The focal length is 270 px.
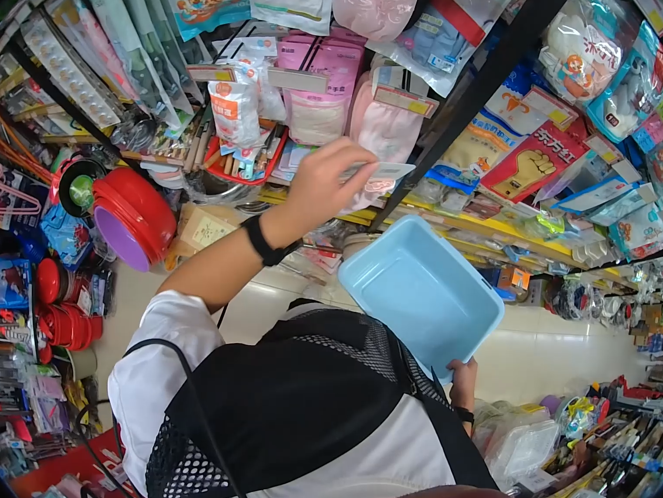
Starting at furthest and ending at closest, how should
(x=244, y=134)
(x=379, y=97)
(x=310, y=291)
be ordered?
1. (x=310, y=291)
2. (x=244, y=134)
3. (x=379, y=97)

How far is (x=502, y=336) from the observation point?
149.5cm

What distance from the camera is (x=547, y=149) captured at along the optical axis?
1.288 ft

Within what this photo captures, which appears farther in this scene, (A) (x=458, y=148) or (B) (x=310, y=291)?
(B) (x=310, y=291)

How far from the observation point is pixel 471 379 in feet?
1.54

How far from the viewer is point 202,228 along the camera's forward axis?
47.84 inches

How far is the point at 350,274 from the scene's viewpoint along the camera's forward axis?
0.63 meters

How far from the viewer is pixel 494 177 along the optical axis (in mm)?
554

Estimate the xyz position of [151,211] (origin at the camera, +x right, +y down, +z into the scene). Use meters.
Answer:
(-0.842, -0.168, 1.034)

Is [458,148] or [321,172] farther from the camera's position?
[458,148]

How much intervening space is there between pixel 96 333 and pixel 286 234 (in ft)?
5.55

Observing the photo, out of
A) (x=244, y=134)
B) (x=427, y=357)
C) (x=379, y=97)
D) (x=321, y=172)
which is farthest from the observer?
(x=427, y=357)

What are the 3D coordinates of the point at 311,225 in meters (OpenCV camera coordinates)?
(-0.025, -0.029, 0.323)

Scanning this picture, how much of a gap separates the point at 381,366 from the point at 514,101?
0.48m

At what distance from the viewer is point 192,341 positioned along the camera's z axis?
0.660 feet

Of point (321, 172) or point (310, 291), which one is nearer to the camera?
point (321, 172)

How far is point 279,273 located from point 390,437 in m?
1.29

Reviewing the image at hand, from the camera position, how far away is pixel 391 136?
57.7 cm

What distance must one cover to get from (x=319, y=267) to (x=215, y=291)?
1.00 m

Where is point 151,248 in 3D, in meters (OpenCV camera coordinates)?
(-0.855, 0.006, 1.069)

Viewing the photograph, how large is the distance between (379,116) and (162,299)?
516mm

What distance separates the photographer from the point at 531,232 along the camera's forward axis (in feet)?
2.69

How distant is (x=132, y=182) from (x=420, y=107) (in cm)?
128.0
